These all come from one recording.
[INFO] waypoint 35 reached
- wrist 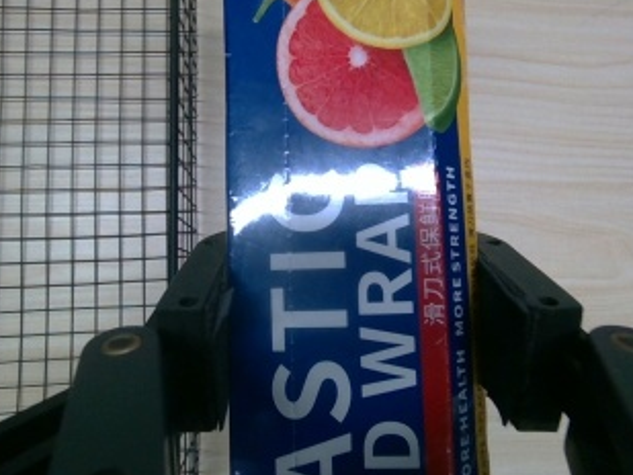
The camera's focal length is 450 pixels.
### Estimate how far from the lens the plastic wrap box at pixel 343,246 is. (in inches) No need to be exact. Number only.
3

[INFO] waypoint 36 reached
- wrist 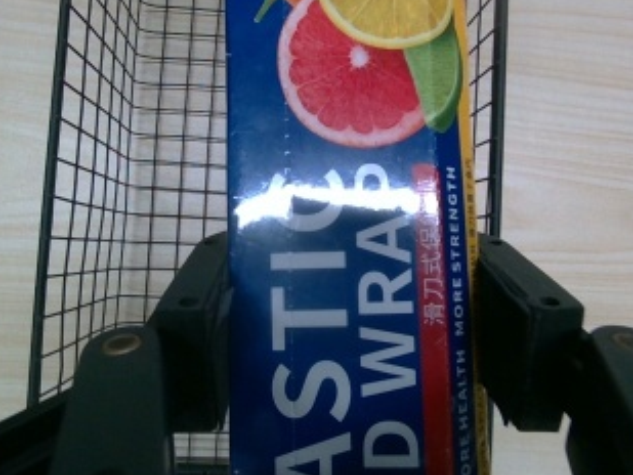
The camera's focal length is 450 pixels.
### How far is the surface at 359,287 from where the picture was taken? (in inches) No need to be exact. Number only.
3

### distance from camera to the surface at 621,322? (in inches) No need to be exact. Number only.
9

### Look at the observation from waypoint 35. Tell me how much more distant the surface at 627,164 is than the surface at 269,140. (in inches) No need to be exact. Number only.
8

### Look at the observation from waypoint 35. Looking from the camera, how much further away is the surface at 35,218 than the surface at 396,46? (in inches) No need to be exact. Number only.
6

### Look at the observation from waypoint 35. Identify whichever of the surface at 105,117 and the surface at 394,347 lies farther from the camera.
surface at 105,117

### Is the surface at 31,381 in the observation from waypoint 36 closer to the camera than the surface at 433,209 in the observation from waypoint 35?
Nope

